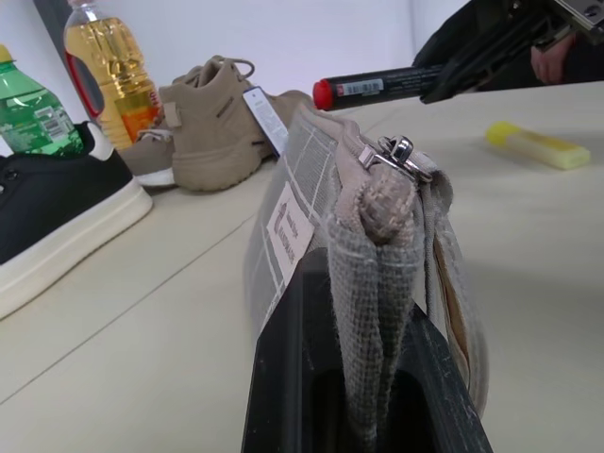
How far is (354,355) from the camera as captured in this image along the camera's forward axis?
5.7 centimetres

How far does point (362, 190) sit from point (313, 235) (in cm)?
6.1

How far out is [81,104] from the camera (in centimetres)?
58.7

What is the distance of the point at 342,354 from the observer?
60mm

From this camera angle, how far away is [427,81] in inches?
8.80

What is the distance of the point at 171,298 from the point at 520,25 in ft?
0.91

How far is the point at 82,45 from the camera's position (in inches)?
20.06

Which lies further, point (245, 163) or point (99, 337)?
point (245, 163)

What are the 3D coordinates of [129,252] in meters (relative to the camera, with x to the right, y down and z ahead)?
(-0.166, 0.024, 0.364)

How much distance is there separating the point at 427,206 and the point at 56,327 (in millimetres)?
300

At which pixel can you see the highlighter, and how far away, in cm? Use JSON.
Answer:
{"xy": [533, 145], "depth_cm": 34.5}

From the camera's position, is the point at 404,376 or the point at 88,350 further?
the point at 88,350

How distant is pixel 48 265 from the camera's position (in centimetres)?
33.4

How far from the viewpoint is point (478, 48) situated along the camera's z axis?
0.21 meters

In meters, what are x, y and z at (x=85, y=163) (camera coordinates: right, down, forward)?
(-0.217, -0.064, 0.376)

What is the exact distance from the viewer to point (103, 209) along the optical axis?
38.8cm
